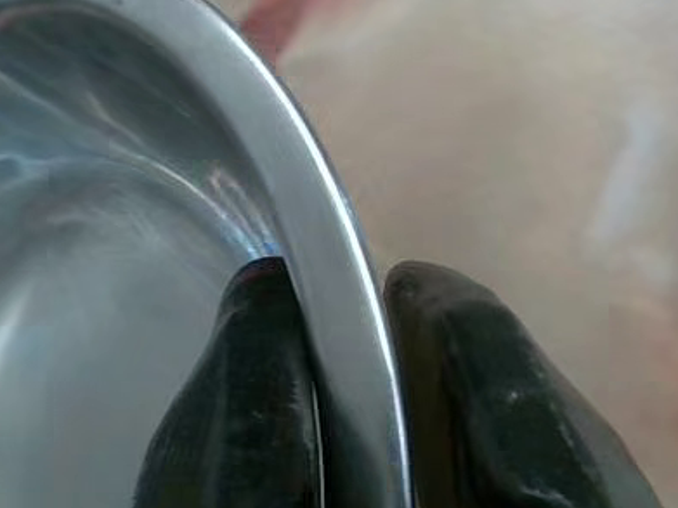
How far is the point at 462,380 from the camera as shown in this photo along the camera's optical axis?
2.64 inches

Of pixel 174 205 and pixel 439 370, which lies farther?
pixel 174 205

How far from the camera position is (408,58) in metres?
0.135

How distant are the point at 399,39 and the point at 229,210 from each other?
0.160 feet

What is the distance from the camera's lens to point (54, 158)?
0.140 metres

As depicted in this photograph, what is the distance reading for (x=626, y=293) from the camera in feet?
0.349

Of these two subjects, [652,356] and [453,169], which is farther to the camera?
[453,169]

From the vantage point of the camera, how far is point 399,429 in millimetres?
67

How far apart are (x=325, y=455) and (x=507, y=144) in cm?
7.2

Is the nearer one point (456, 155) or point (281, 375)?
point (281, 375)

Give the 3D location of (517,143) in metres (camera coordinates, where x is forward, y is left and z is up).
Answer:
(0.121, -0.030, 0.019)

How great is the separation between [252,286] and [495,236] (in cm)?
5.3

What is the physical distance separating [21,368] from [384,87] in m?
0.097

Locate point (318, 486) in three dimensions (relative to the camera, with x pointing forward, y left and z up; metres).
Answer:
(0.062, 0.002, -0.021)

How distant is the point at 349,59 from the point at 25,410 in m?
0.100

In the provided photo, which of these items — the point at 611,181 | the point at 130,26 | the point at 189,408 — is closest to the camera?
the point at 189,408

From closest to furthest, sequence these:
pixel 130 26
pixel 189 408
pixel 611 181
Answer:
pixel 189 408 → pixel 130 26 → pixel 611 181

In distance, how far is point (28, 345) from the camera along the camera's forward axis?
14.6 cm

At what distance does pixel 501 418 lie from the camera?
0.208 ft

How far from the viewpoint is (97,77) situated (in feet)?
0.391

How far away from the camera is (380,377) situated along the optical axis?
0.068 meters

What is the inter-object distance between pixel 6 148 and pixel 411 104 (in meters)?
0.085

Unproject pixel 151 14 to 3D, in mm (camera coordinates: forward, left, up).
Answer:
(89, 25, 32)
